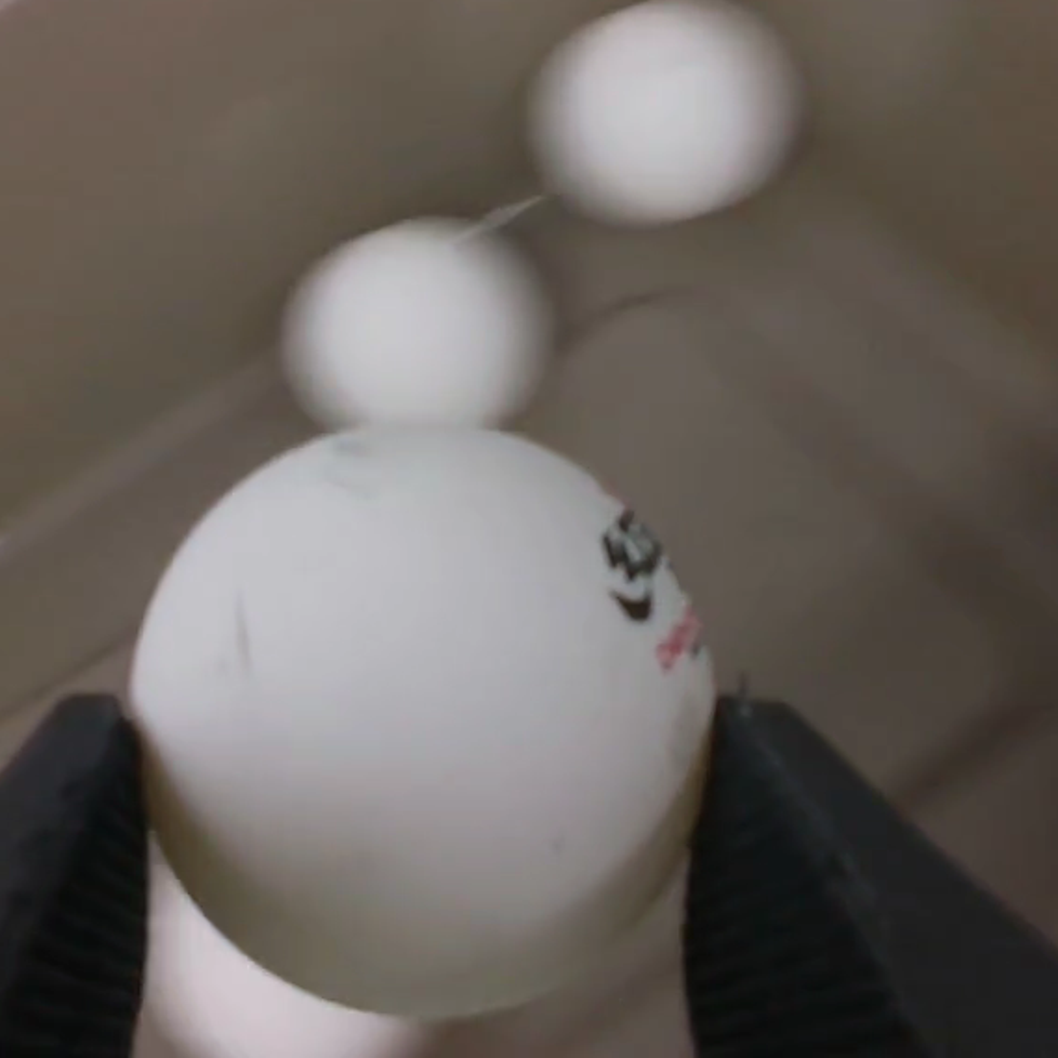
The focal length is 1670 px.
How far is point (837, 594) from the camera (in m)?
0.275
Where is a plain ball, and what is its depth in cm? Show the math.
Position in the image: (426, 664)
Edge pixels: (132, 669), (700, 768)
Size in the image = √((700 - 132)² + (768 - 669)²) = 577 px
Physical size ≈ 3.8 cm
Distance from the camera = focal length · physical size / size in the image = 1670 · 3.8 / 577 = 11.0 cm
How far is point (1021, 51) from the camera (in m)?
0.248
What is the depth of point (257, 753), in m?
0.106
